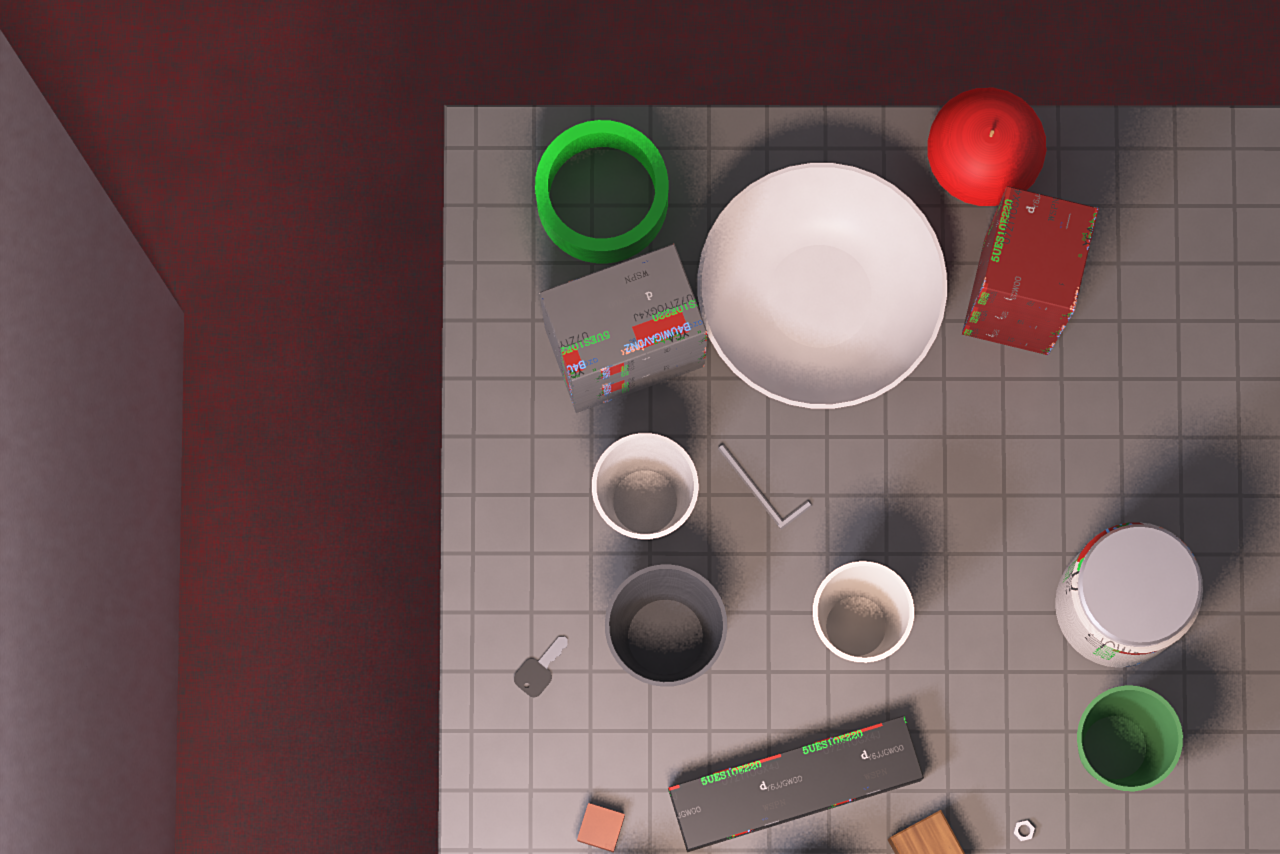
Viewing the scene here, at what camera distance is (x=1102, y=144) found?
117.15 inches

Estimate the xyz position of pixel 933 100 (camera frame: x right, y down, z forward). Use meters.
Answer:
(0.278, -0.309, 3.941)

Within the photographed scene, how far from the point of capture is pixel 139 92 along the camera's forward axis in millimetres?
3944

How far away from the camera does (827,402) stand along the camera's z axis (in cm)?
290.5

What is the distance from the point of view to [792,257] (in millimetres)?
2960

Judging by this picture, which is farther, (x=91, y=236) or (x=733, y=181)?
(x=91, y=236)

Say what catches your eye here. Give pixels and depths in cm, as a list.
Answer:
- cup (666, 625): 292.3 cm

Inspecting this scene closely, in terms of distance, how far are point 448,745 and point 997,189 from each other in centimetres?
54.6

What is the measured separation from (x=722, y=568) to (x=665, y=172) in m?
0.281

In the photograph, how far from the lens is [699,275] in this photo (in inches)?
114.73

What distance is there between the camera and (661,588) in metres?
2.894

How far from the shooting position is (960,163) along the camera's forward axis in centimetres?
290.4

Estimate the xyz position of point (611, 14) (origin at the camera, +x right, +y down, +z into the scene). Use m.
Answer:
(-0.027, -0.392, 3.954)

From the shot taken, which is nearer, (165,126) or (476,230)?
(476,230)

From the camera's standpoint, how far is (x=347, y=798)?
384.8 cm

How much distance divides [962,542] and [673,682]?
247 millimetres

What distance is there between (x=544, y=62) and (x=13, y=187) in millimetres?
1153

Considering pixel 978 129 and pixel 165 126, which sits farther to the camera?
pixel 165 126
